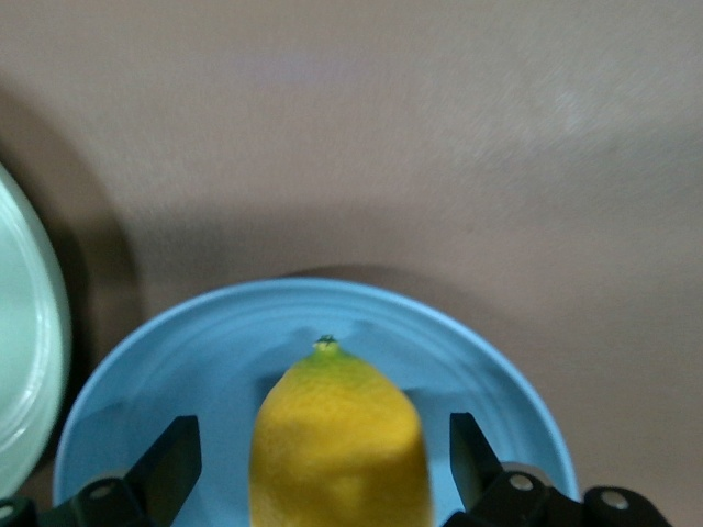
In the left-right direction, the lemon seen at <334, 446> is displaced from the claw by 0.5 cm to the right.
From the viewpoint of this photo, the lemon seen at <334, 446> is 12.2 cm away.
